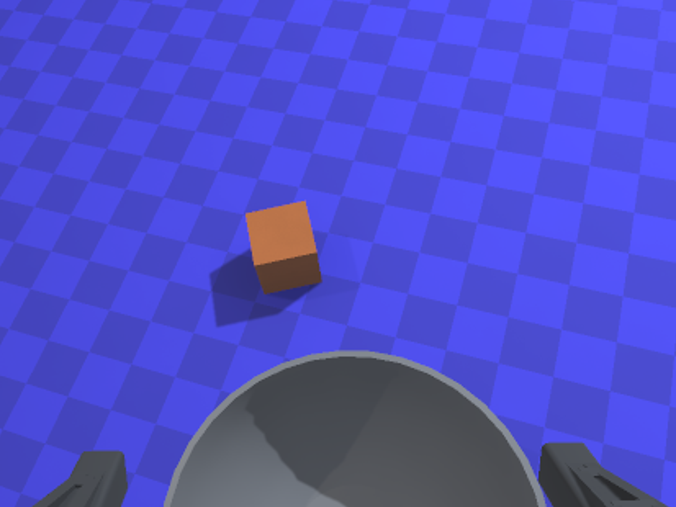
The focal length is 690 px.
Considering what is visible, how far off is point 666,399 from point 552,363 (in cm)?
5.7

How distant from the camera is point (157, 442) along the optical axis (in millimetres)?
368

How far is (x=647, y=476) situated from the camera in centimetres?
34.6

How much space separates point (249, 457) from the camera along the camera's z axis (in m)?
0.333

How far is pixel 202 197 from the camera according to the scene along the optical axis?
0.448 metres

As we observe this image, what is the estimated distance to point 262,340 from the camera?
0.394 metres

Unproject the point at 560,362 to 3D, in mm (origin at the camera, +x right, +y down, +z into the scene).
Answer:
(119, 59, 378)

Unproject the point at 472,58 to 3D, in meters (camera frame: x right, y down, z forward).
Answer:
(0.092, -0.135, 0.492)

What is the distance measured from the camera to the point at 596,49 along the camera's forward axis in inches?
19.20

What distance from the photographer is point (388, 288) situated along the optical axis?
40.6 cm

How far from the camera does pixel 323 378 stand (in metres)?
0.329
